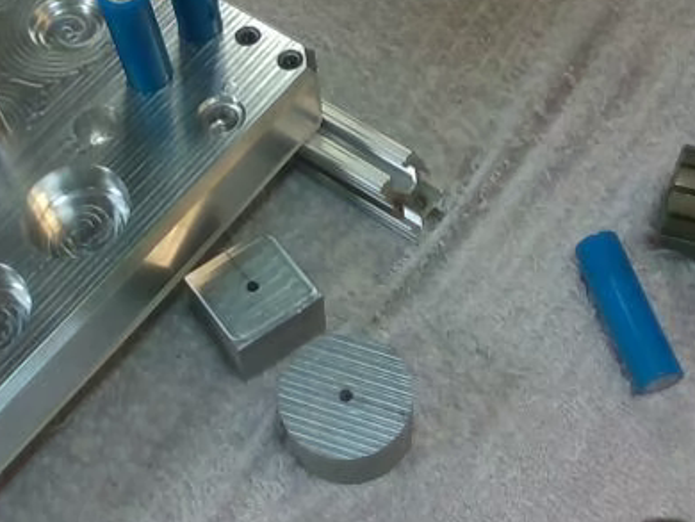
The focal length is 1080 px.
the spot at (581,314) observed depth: 17.1 in.
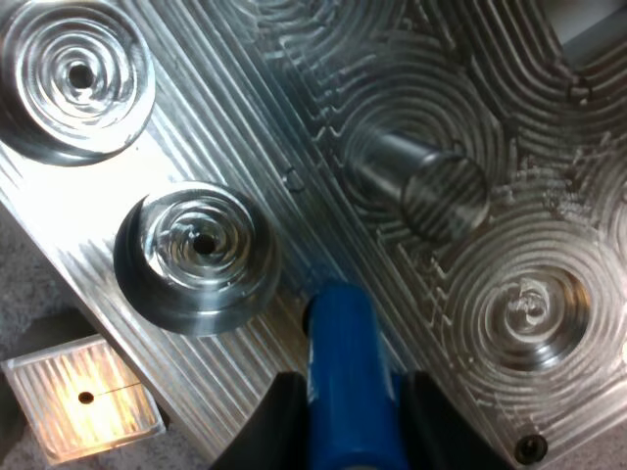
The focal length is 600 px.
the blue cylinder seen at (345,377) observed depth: 4.2 in.
